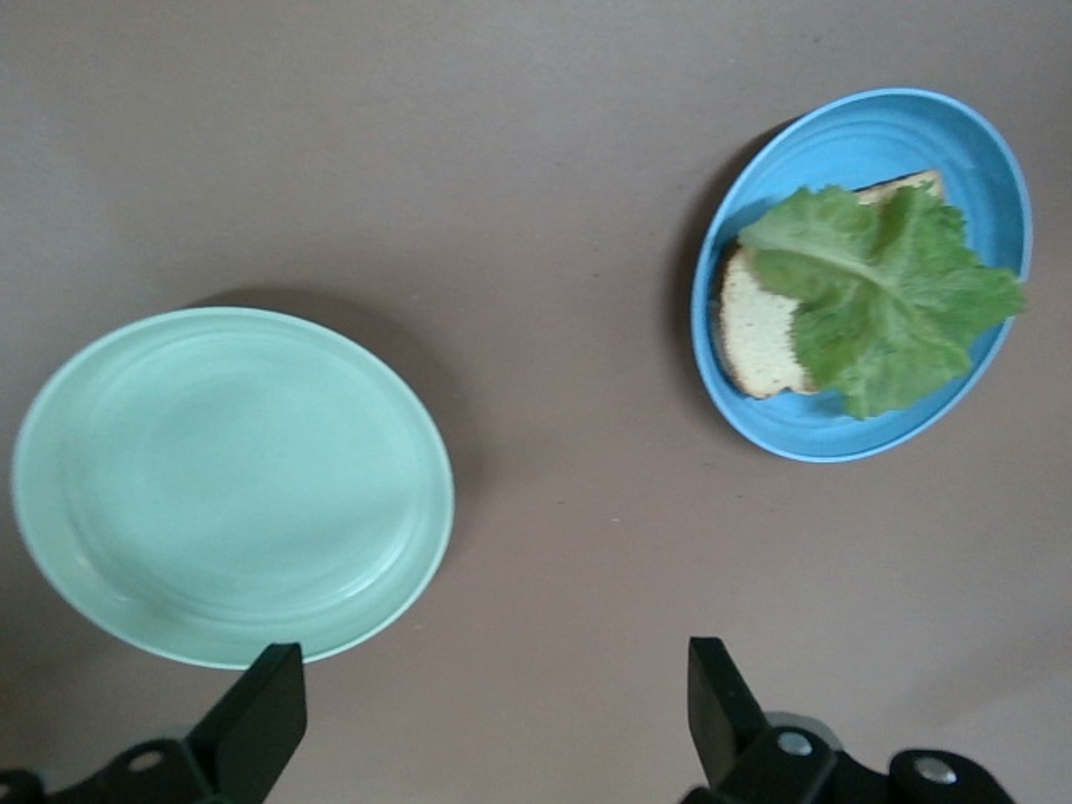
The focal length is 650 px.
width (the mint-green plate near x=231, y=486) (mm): 199
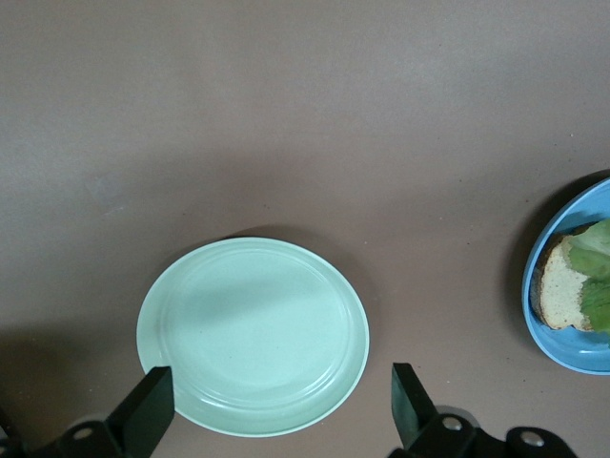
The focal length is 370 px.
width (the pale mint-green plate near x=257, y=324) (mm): 197
